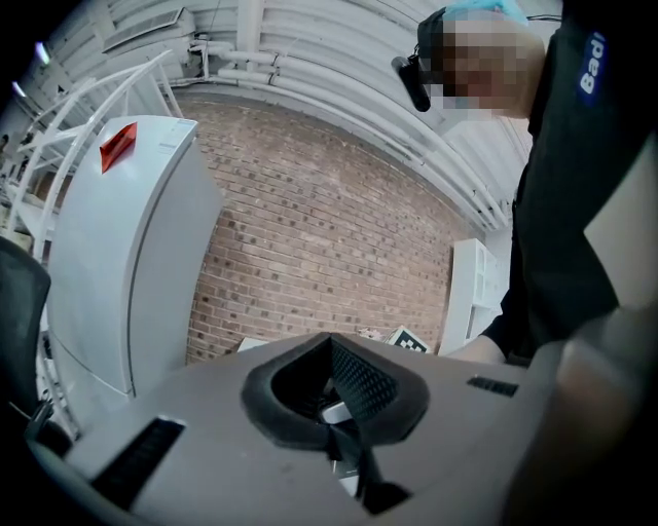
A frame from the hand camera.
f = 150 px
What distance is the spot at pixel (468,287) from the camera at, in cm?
127.4 cm
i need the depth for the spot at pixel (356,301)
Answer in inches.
43.1 in
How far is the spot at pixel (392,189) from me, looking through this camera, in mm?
1324 mm
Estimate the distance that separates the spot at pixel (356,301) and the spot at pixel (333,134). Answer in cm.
145.1 cm
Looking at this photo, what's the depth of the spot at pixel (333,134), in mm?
1167 mm
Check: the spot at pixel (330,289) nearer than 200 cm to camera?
yes
